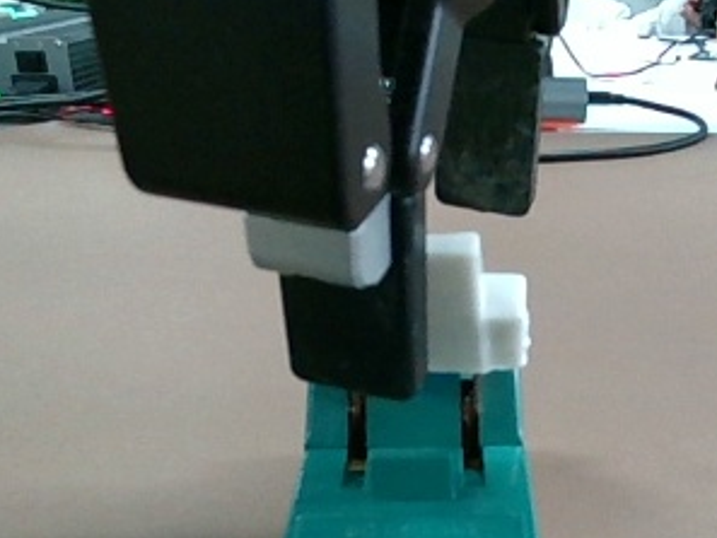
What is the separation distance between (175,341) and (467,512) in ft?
0.587

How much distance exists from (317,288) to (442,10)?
0.043 m

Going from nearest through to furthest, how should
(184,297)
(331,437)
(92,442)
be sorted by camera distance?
(331,437), (92,442), (184,297)

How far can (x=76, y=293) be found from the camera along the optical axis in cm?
36.3

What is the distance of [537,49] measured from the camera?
19.6 centimetres

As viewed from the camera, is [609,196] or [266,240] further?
[609,196]

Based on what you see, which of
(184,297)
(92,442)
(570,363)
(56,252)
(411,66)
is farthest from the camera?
(56,252)

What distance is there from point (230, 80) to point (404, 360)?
0.169 feet

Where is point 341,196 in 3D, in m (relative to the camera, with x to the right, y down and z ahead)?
(-0.002, -0.008, 0.111)

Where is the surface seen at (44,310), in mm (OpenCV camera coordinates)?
(-109, 15, 348)

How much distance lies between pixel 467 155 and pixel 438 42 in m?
0.086

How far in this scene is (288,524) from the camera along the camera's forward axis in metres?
0.157

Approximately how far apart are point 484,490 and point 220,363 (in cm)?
15.1

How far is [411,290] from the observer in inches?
5.36

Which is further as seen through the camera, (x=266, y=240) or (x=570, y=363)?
(x=570, y=363)

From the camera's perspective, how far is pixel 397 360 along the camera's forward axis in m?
0.141

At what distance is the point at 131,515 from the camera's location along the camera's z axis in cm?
22.1

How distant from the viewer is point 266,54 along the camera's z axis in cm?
10.5

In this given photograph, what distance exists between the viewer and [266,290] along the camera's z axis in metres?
0.356

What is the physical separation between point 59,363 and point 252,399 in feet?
0.230

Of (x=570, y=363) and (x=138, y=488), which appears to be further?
(x=570, y=363)

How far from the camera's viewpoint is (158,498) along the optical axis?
22.7cm

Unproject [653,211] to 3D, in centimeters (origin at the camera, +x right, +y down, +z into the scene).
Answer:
(14.0, -2.8, 43.3)
